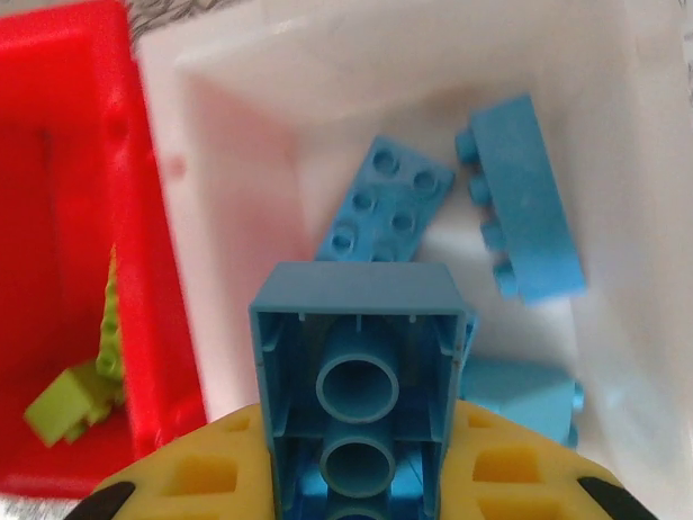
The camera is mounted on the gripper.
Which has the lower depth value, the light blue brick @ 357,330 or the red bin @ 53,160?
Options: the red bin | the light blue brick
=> the light blue brick
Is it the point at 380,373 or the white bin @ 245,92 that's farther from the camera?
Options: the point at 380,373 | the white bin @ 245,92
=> the white bin @ 245,92
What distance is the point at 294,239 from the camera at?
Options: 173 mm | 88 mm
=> 173 mm
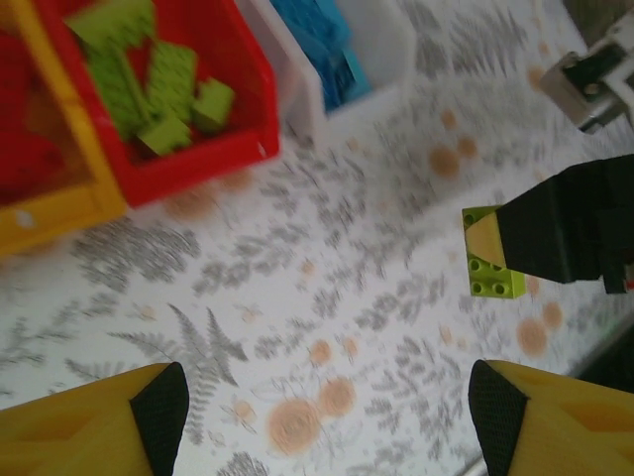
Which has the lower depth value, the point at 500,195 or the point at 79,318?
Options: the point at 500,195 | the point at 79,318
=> the point at 79,318
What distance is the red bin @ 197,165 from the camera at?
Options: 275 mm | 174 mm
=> 275 mm
